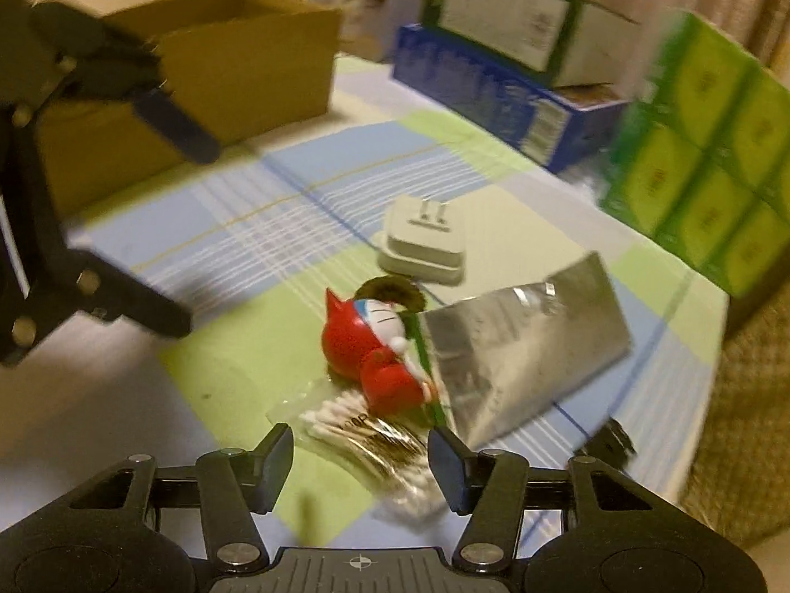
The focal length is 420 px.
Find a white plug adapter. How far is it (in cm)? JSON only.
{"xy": [425, 242], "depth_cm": 27.2}
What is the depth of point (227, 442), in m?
0.196
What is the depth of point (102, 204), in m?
0.287
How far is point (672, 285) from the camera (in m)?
0.344
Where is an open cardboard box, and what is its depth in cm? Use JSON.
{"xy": [228, 61], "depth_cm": 28.9}
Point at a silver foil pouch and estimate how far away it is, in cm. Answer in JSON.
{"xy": [522, 339], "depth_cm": 21.4}
